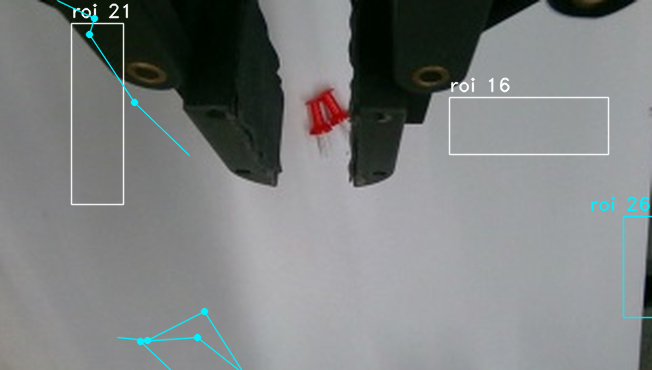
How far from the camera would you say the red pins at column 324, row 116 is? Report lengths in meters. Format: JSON {"value_m": 0.18}
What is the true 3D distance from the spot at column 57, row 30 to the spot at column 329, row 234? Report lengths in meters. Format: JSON {"value_m": 0.13}
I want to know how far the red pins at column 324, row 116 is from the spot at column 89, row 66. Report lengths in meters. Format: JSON {"value_m": 0.09}
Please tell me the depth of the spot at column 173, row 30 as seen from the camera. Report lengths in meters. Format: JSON {"value_m": 0.07}
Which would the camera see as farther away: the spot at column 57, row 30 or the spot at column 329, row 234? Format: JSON {"value": "spot at column 329, row 234"}
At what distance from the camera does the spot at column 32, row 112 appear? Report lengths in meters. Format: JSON {"value_m": 0.18}
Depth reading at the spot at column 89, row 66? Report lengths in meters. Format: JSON {"value_m": 0.17}
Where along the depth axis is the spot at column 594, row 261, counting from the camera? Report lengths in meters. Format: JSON {"value_m": 0.21}
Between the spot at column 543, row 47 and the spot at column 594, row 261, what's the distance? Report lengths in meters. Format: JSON {"value_m": 0.11}
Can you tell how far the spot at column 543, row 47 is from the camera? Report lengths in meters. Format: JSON {"value_m": 0.17}
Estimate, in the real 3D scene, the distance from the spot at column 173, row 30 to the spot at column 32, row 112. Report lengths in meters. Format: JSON {"value_m": 0.14}
